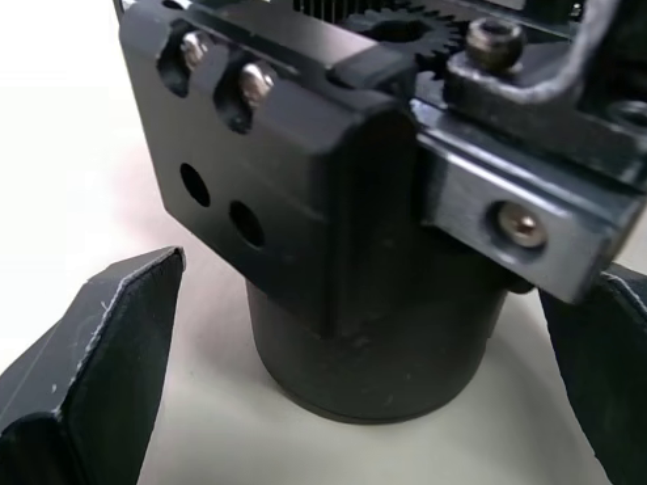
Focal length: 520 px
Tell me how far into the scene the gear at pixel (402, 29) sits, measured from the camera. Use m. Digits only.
0.070

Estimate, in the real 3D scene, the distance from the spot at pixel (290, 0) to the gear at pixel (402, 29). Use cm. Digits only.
2.2

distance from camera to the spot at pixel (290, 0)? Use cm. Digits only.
8.1

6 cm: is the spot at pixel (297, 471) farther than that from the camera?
Yep

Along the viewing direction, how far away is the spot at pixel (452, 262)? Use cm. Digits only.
6.6

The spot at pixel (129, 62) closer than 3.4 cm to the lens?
Nope

